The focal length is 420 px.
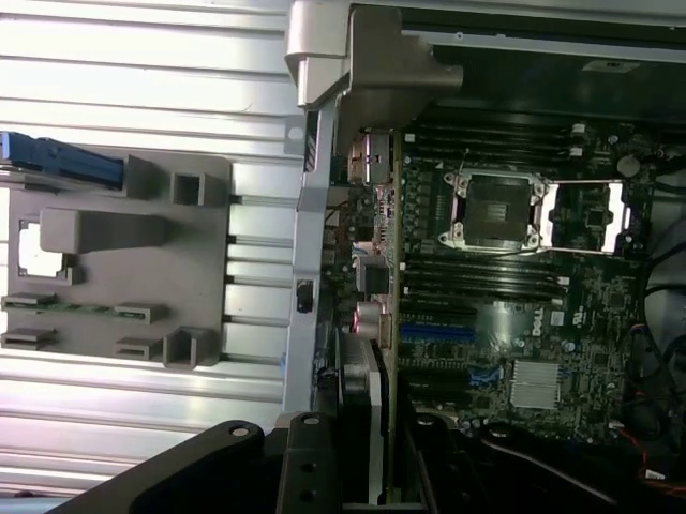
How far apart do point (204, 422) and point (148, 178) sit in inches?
9.92

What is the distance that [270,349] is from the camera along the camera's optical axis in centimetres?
42.5

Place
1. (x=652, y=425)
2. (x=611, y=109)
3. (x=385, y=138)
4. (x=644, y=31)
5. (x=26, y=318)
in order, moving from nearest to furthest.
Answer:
1. (x=385, y=138)
2. (x=644, y=31)
3. (x=611, y=109)
4. (x=652, y=425)
5. (x=26, y=318)

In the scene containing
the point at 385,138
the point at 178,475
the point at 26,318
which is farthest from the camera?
the point at 26,318

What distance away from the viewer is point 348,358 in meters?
0.133

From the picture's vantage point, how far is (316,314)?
0.250m

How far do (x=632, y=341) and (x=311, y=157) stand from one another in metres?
0.352

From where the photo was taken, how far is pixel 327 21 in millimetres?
236

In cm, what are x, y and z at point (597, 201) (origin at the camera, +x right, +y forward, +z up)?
(23.4, 38.4, 5.5)

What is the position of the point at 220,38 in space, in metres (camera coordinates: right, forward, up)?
(-0.117, 0.403, 0.216)

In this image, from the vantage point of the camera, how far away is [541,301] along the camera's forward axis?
15.34 inches

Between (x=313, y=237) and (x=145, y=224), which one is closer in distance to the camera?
(x=313, y=237)

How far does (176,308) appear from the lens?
41.9cm

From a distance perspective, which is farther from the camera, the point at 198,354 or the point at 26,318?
the point at 26,318

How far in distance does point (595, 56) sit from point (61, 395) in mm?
544

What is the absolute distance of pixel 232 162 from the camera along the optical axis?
412 millimetres

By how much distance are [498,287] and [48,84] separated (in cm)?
48.1

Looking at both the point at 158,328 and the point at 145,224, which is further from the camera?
the point at 158,328

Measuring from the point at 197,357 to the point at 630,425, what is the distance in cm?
41.4

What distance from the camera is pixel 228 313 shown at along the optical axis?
424 millimetres

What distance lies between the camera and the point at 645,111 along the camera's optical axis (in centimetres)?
35.0

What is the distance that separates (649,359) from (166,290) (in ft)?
1.546

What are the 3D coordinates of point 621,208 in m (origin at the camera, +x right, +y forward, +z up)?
(0.225, 0.337, 0.043)
